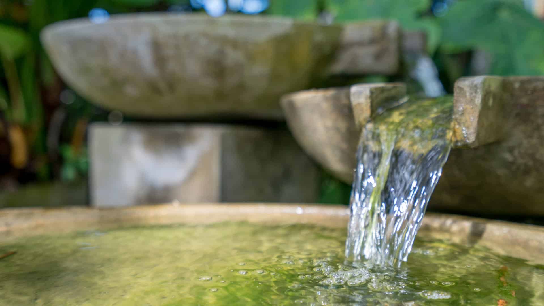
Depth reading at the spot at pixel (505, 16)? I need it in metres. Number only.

1.418

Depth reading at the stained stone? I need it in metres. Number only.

1.180

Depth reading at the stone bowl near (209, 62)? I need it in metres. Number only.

1.063

